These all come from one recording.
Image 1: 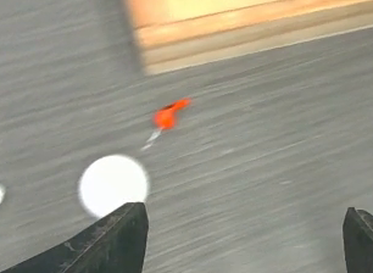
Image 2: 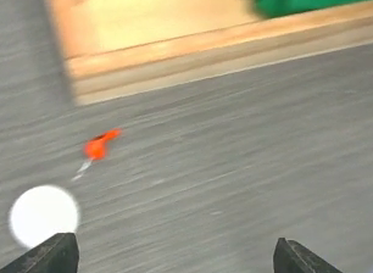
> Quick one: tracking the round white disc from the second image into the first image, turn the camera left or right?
right
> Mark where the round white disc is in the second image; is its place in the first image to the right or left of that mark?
right
